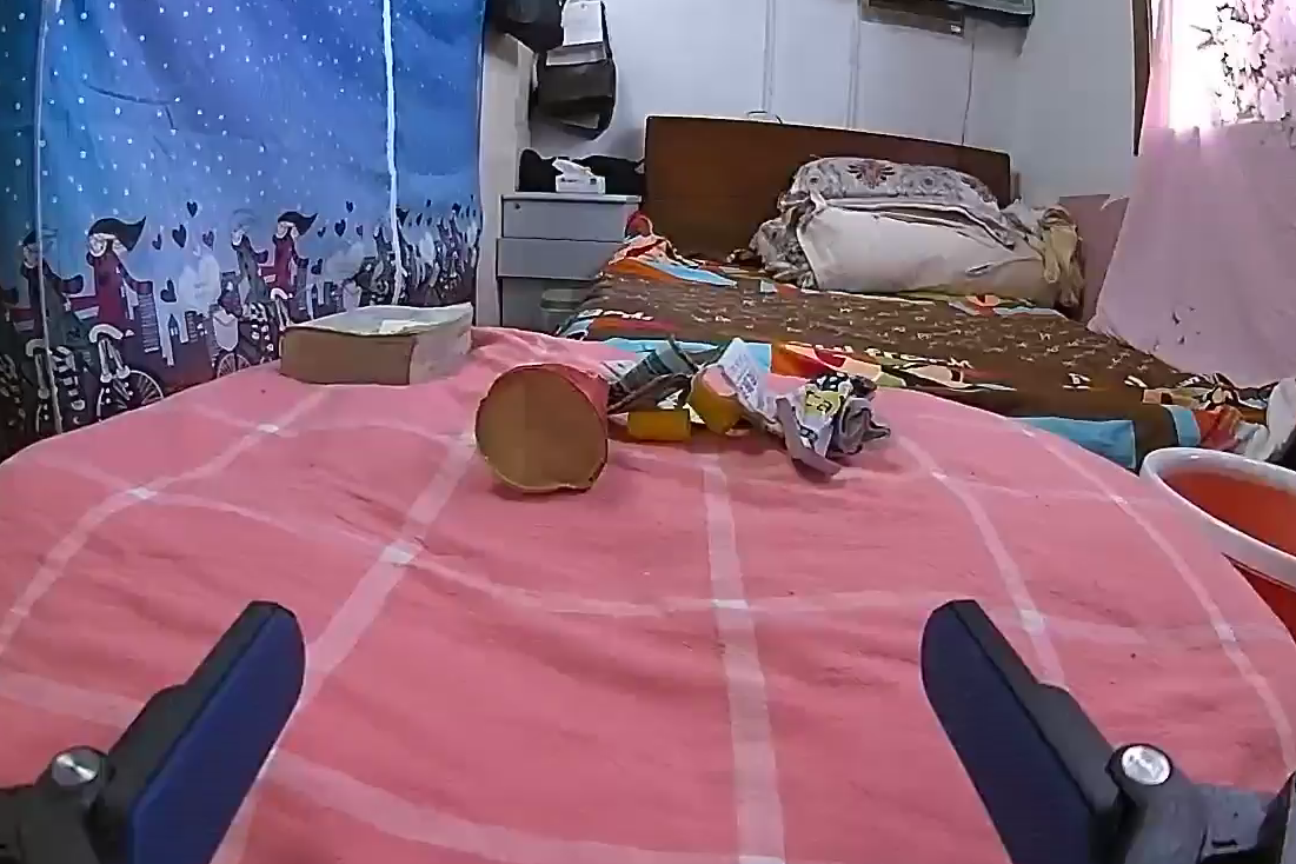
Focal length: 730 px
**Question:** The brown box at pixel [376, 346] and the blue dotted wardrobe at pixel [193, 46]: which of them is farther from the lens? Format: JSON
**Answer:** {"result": "blue dotted wardrobe"}

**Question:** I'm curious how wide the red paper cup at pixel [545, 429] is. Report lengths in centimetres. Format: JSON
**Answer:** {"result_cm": 5.2}

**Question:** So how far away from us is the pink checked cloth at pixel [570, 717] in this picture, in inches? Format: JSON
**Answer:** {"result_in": 6.3}

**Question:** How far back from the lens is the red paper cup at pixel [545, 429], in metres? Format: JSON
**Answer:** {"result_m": 0.275}

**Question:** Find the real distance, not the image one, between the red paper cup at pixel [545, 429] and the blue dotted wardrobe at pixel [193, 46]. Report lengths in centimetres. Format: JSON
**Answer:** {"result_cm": 79.0}

